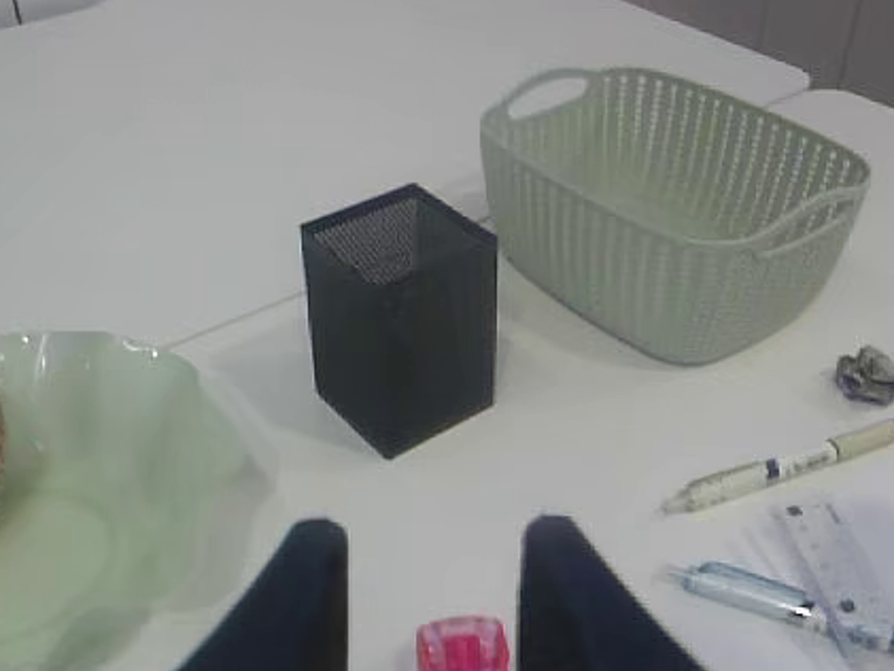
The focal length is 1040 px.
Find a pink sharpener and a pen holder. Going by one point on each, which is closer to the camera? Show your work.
Pink sharpener: pixel (461, 650), depth ≈ 41.9 cm
Pen holder: pixel (396, 383), depth ≈ 50.6 cm
Compare the depths: 41.9 < 50.6
Closer: pink sharpener
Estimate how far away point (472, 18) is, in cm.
103.1
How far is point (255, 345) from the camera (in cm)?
61.6
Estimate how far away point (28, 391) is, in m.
0.525
